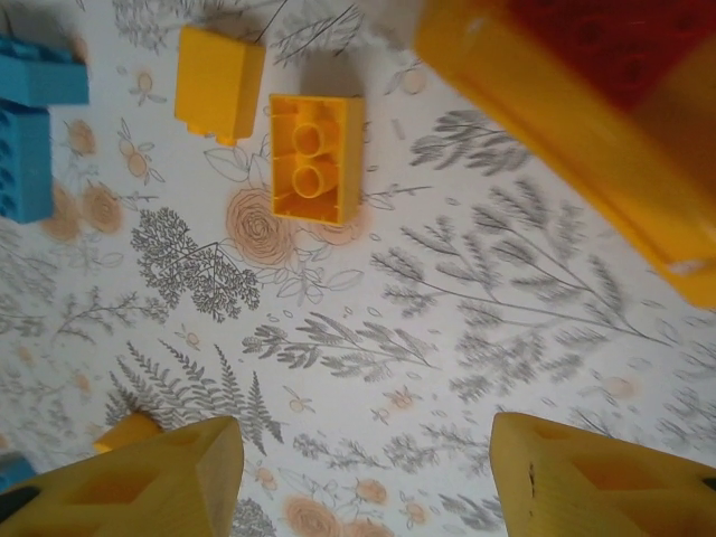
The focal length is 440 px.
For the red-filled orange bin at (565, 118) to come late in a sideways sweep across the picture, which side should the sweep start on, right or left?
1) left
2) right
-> 1)
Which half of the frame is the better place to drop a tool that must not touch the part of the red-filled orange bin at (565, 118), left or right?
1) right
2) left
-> 2)
